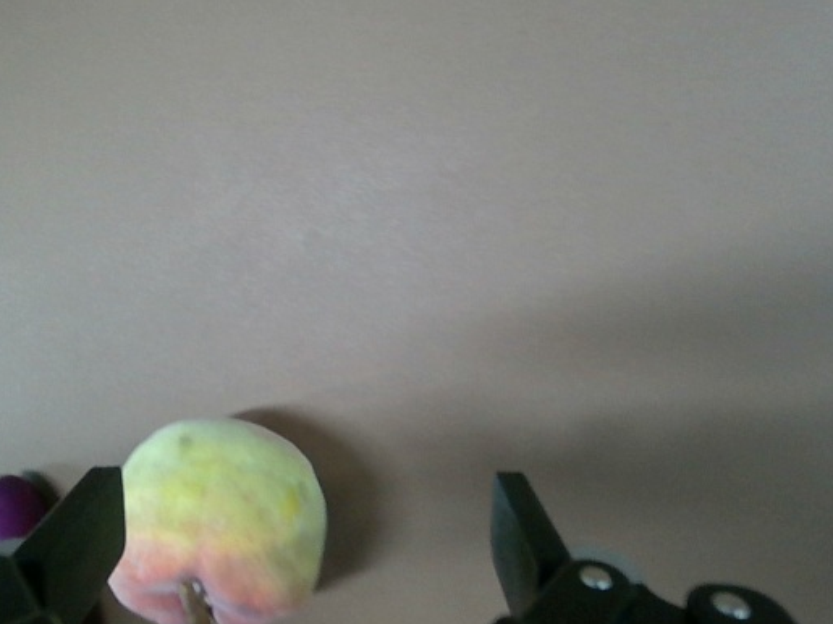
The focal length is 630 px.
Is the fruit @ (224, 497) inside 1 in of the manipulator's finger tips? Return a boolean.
false
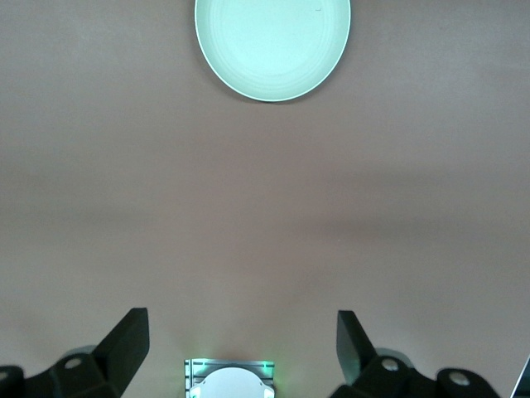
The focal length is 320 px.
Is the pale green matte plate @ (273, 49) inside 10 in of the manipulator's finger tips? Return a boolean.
false
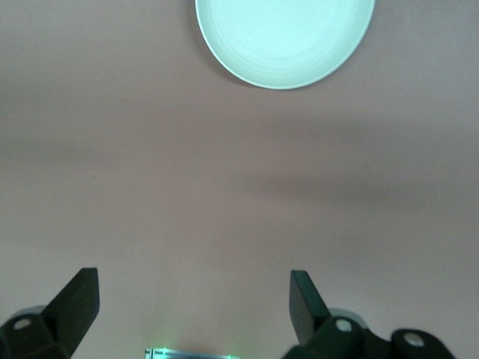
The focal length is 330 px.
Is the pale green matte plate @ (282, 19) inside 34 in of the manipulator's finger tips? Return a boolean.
true
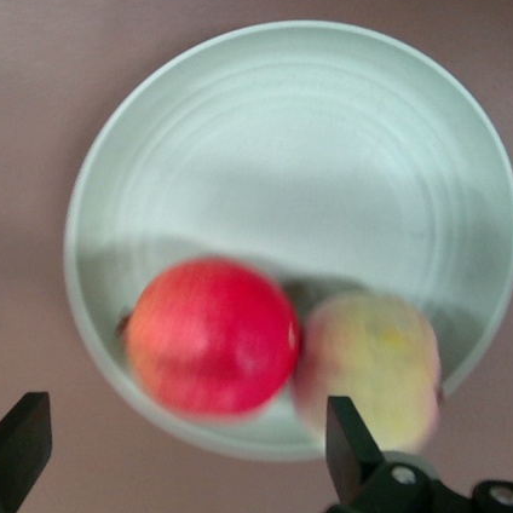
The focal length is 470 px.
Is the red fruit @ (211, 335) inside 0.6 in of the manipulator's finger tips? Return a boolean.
false
